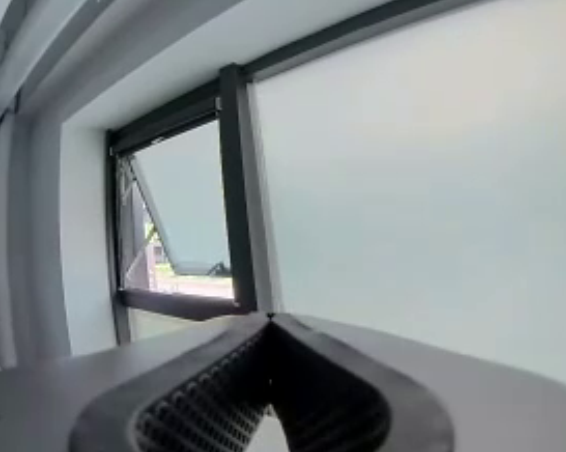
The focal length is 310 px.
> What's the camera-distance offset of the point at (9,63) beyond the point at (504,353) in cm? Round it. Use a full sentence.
The front-to-back separation from the point at (504,353) back to the point at (9,63) is 22 cm.
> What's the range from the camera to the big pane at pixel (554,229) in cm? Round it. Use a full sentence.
The distance from the camera to the big pane at pixel (554,229) is 66 cm.
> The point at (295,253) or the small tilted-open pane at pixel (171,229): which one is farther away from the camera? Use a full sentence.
Checking the point at (295,253) against the small tilted-open pane at pixel (171,229), the farther from the camera turns out to be the small tilted-open pane at pixel (171,229).
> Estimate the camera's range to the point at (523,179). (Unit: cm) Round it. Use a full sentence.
The distance from the camera to the point at (523,179) is 68 cm.
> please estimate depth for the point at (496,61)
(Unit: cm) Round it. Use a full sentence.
The distance between the lens and the point at (496,61) is 67 cm.
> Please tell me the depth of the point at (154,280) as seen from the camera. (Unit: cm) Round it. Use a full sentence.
From where the picture was taken, the point at (154,280) is about 167 cm away.
